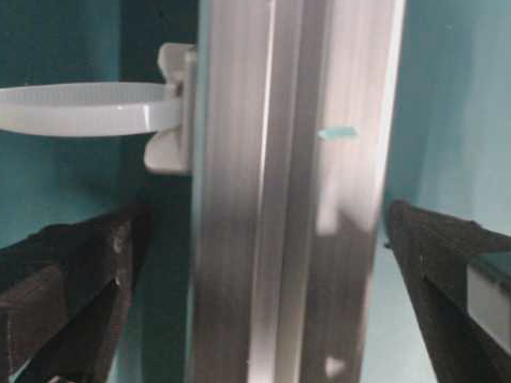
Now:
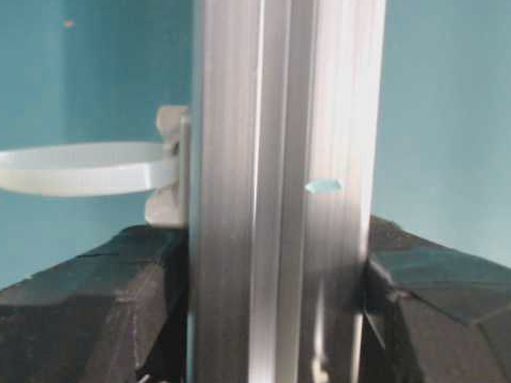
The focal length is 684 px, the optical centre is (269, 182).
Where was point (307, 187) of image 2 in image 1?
moved
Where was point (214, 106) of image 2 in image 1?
moved
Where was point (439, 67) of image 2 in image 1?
out of view
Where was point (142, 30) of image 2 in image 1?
out of view
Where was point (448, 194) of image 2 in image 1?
out of view
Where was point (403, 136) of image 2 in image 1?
out of view
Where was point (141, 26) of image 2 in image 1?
out of view
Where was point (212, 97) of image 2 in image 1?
moved
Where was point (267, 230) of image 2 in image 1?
moved
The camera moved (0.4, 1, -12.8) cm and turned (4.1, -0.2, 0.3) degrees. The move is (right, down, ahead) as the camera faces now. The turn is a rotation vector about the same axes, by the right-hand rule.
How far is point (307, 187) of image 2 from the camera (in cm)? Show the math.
Same point in image 1: it moved, so can't triangulate
Depth by eye ≈ 10.9 cm
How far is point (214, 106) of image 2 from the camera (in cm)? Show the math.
Same point in image 1: it moved, so can't triangulate
Depth by eye ≈ 10.6 cm
